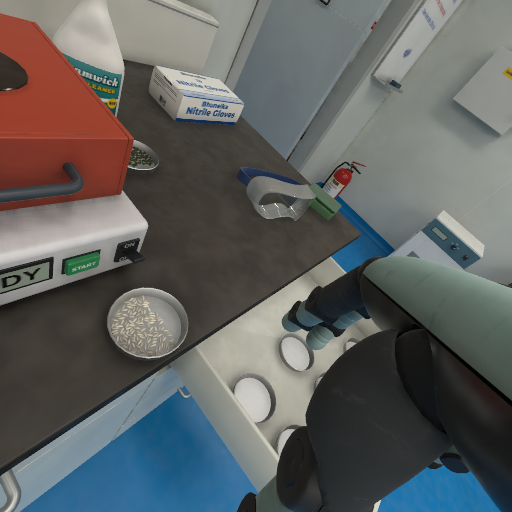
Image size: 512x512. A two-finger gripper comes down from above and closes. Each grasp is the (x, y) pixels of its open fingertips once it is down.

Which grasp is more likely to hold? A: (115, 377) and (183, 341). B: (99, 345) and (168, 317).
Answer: B

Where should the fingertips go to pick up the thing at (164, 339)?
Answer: [[97, 345], [170, 316]]

